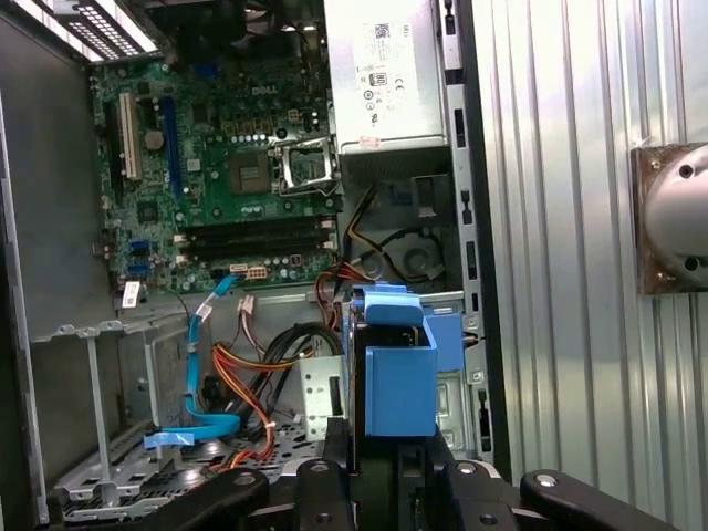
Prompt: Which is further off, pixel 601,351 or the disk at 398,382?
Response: Pixel 601,351

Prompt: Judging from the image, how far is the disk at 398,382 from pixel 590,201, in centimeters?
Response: 43.8 cm

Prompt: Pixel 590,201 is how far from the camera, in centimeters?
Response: 47.0 cm

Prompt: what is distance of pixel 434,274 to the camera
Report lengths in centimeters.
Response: 44.7 cm

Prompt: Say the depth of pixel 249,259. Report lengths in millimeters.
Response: 449 mm

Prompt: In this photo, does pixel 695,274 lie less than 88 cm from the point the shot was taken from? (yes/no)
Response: Yes

